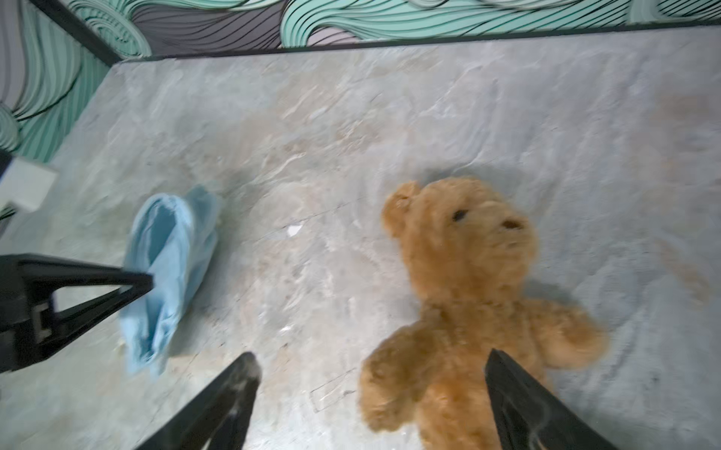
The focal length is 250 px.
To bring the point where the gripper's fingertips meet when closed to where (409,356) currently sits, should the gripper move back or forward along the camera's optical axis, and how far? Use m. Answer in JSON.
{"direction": "forward", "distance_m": 0.067}

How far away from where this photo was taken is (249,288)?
316 millimetres

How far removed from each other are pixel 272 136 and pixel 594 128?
0.432 meters

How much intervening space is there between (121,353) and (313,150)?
349mm

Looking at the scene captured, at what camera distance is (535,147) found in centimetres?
30.7

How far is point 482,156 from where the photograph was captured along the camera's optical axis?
1.040 feet

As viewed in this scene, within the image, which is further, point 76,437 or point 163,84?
point 163,84

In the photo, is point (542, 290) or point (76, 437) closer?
point (542, 290)

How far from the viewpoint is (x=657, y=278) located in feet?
0.780

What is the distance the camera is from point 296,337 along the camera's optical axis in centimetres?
28.3

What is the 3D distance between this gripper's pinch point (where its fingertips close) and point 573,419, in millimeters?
60

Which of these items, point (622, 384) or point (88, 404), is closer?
point (622, 384)

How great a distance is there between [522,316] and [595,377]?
0.101 metres

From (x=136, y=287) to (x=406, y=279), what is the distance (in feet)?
0.860

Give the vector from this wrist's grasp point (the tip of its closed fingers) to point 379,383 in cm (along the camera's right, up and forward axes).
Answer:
(0.6, -3.6, 5.0)

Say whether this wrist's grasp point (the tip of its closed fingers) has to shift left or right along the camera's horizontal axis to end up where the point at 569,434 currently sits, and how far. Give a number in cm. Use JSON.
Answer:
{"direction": "right", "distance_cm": 4.7}

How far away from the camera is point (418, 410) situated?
6.97 inches

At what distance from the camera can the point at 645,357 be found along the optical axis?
220mm

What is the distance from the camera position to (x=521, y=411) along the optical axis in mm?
73

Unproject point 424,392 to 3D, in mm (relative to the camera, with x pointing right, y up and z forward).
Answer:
(34, -101, 160)

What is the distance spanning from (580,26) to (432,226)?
0.410 meters

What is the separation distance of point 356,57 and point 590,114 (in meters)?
0.339

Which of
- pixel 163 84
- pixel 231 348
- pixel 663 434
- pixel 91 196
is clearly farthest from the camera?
pixel 163 84

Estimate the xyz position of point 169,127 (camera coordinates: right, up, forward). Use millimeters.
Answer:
(-365, 159, 457)

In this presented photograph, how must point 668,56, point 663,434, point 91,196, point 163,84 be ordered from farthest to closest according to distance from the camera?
point 163,84 > point 91,196 > point 668,56 > point 663,434

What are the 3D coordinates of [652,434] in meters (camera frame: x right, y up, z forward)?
(0.226, -0.161, 0.203)

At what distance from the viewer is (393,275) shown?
11.29 inches
